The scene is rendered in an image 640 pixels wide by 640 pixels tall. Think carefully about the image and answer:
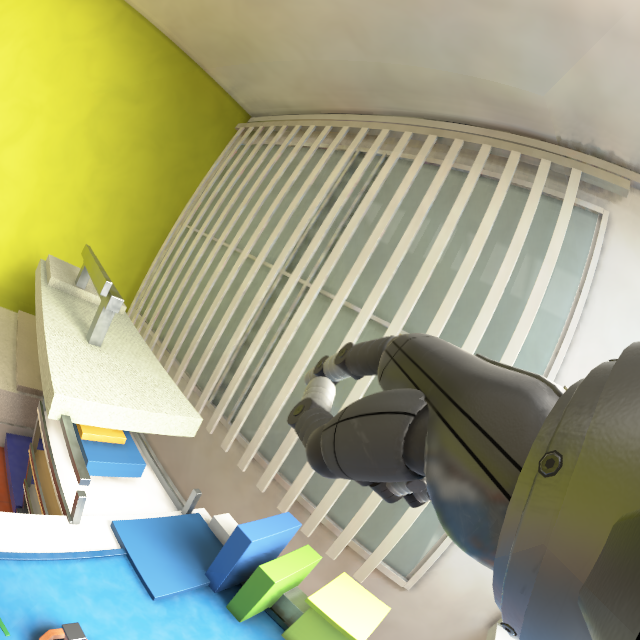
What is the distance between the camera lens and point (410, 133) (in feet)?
5.219

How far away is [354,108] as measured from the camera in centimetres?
201.0

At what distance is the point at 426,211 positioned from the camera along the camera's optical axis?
1.404m

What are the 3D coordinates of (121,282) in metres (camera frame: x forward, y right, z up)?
(2.645, -1.817, 0.343)

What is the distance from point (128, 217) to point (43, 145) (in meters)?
1.019

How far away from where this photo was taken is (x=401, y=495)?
0.111 meters

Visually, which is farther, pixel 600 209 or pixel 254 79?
pixel 254 79

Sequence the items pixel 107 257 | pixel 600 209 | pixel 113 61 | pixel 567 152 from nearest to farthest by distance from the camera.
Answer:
pixel 600 209, pixel 567 152, pixel 113 61, pixel 107 257

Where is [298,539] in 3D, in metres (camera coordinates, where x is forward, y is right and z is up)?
(1.356, -0.104, -1.060)

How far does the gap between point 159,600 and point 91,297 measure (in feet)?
4.992

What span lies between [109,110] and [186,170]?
0.937 m

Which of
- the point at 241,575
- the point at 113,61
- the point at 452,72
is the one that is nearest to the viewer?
the point at 241,575

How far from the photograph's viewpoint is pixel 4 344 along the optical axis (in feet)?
4.722

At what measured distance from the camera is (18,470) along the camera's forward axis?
1.060m

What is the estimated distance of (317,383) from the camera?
142 millimetres

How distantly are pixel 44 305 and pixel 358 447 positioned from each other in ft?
5.151

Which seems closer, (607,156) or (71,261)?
(607,156)

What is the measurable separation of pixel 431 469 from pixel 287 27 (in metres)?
2.269

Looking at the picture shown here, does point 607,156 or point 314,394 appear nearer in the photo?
point 314,394

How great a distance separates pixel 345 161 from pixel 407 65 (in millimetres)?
682

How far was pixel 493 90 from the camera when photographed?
1.213m

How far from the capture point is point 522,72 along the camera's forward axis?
0.998m

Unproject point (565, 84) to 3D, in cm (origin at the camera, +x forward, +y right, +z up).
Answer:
(89.6, 107.0, 102.7)
